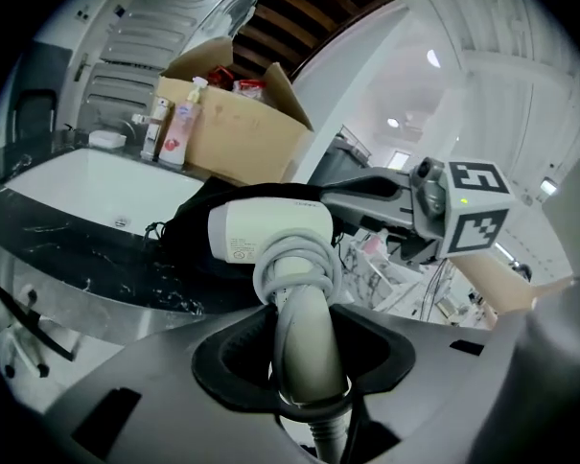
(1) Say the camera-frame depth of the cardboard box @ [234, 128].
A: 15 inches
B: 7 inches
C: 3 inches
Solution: A: 15 inches
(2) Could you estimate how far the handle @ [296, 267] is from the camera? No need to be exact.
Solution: 4 inches
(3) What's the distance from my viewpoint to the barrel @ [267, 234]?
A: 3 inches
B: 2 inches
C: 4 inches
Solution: C: 4 inches
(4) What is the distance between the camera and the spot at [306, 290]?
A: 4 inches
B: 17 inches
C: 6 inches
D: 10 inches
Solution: A: 4 inches
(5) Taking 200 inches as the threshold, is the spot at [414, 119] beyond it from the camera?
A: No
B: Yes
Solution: A: No
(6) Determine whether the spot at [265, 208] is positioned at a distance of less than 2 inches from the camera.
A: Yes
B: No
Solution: B: No
